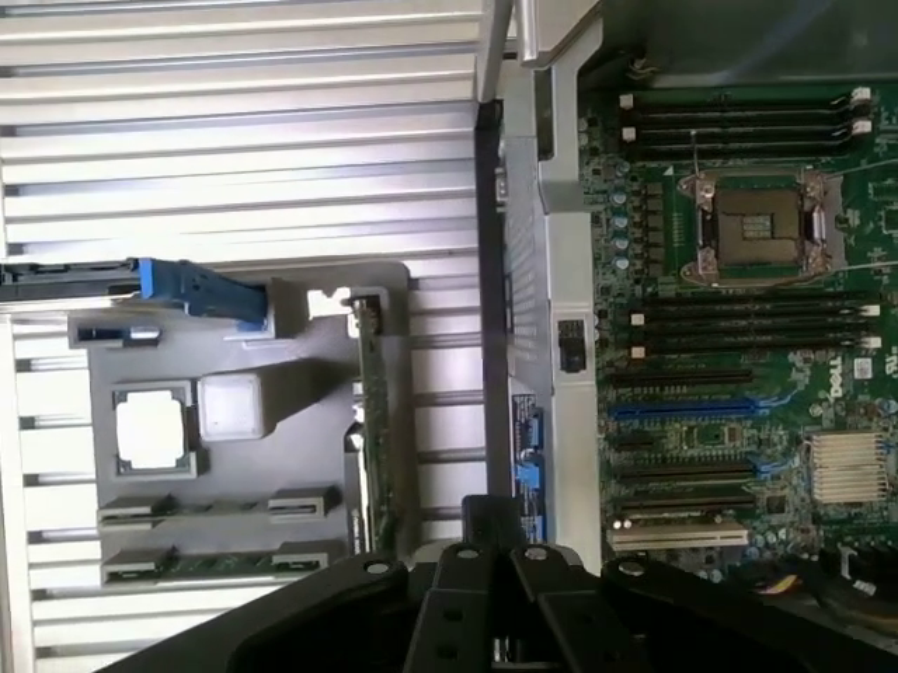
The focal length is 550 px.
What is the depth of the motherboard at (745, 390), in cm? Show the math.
True span ≈ 30.4 cm
Edges: (737, 89), (751, 560)
Span in the image = √((751 - 737)² + (560 - 89)²) = 471 px
Depth = focal length × true span / span in the image = 550 × 30.4 / 471 = 35.5 cm
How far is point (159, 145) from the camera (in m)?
0.378
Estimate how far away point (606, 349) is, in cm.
35.7
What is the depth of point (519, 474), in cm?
24.6
